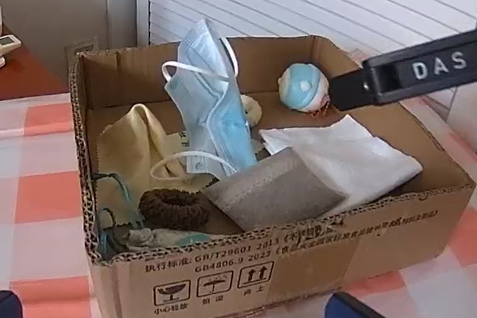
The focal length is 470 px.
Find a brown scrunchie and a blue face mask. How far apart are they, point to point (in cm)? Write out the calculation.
Brown scrunchie: at (173, 209), depth ≈ 30.1 cm
Blue face mask: at (201, 85), depth ≈ 34.9 cm
Gap across the image ≈ 9.4 cm
Depth gap = 34.9 - 30.1 = 4.8 cm
Distance = √(gap across the image² + depth gap²) = √(9.4² + 4.8²) = 10.6 cm
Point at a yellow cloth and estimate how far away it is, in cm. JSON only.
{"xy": [132, 144], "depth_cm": 35.4}
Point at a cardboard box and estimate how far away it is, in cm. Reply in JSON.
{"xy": [218, 280], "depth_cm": 25.1}
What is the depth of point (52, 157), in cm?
40.7
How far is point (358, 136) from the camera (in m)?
0.39
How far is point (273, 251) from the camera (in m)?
0.25
